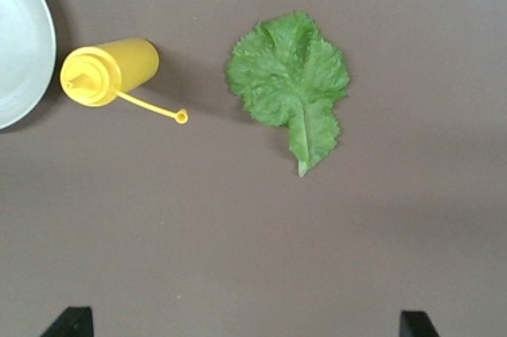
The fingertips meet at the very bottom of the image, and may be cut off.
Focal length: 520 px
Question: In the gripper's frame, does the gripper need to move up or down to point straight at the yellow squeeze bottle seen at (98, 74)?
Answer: up

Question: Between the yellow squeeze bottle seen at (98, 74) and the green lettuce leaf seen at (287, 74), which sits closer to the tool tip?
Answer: yellow squeeze bottle

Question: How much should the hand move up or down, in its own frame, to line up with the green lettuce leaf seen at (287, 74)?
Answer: 3.0 inches up

